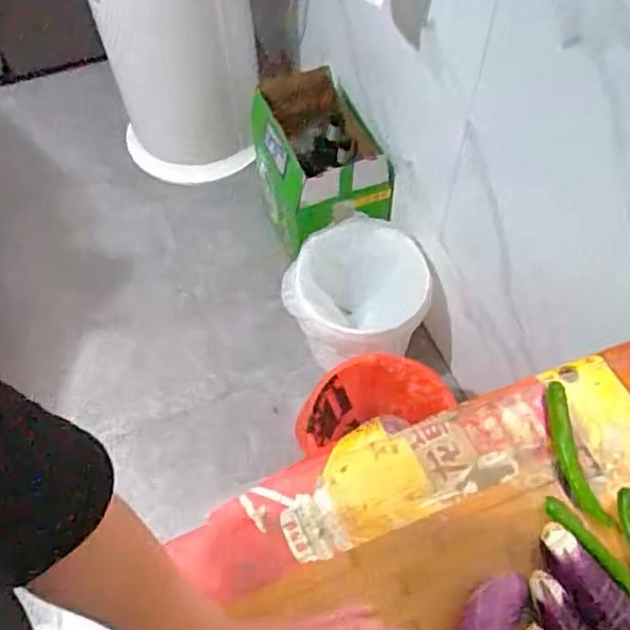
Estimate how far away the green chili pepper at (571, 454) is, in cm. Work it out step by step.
Opposite edges: (550, 381), (603, 524)
True size ≈ 14.8 cm
Apparent size = √((603 − 550)² + (524 − 381)²) = 153 px
Focal length ≈ 630 px
Depth = focal length × true size ÷ apparent size = 630 × 14.8 ÷ 153 = 60.9 cm
